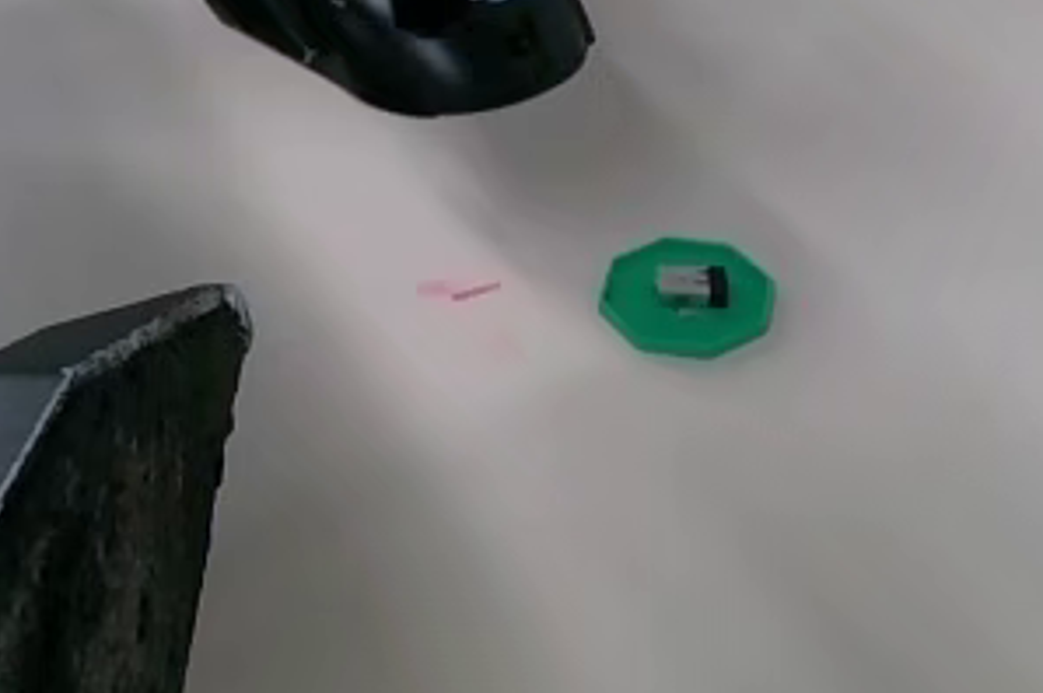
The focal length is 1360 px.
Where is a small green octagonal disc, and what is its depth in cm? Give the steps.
Pixel: (642, 313)
Opposite edges: (603, 288), (770, 308)
Size in the image = √((770 - 603)² + (308 - 288)²) = 168 px
True size ≈ 4.6 cm
Distance = focal length × true size / size in the image = 1360 × 4.6 / 168 = 37.2 cm
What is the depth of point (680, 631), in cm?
28.6
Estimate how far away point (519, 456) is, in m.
0.33
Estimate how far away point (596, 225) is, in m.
0.40
